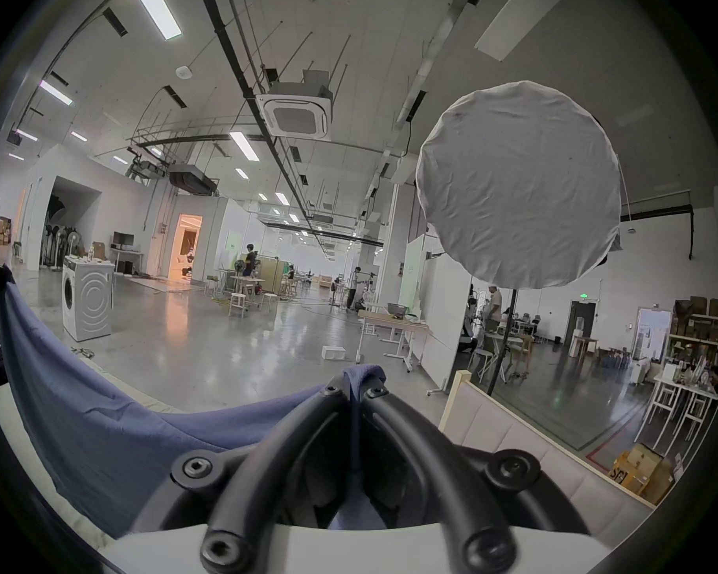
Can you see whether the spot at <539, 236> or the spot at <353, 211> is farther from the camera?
It's the spot at <353, 211>.
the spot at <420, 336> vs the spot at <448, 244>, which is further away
The farther one is the spot at <420, 336>.
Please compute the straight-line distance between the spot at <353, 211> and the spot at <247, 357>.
I get 638 cm.
